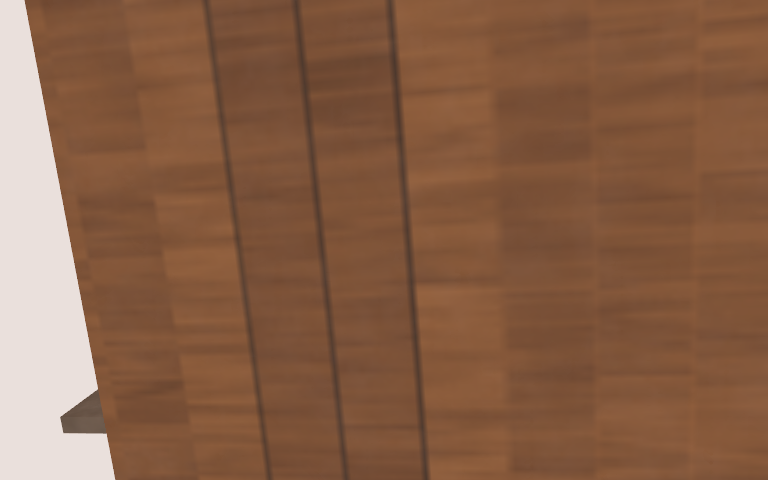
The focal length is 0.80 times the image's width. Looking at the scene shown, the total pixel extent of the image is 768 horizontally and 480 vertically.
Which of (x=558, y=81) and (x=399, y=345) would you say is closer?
(x=558, y=81)

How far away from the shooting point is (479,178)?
36.58 inches

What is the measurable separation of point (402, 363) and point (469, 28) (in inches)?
20.91

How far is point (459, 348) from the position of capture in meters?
0.992

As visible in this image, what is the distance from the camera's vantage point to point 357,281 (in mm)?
995

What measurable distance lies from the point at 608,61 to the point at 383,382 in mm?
603

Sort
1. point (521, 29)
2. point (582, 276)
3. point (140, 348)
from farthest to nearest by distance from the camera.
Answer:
point (140, 348) > point (582, 276) > point (521, 29)

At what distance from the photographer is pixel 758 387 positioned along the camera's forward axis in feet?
3.050

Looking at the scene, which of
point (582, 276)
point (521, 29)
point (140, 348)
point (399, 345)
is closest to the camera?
point (521, 29)

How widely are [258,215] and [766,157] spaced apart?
75.4cm

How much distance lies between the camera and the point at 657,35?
0.849 meters

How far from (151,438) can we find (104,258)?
1.118 ft

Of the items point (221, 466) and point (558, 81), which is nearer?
point (558, 81)

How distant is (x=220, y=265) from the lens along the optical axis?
1.027 meters

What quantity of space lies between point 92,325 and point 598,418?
87.5 centimetres

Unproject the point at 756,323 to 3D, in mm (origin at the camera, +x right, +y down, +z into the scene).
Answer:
(551, 123, 910)

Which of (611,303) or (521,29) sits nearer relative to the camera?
(521,29)

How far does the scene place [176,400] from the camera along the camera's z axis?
109.6 centimetres

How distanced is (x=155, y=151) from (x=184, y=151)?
0.050 meters

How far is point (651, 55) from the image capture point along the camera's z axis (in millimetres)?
856

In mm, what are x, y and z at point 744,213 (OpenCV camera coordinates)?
(515, -38, 880)

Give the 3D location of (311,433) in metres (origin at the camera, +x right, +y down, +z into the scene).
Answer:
(-0.126, 0.335, 1.067)

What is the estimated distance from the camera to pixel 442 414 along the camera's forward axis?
3.349 ft
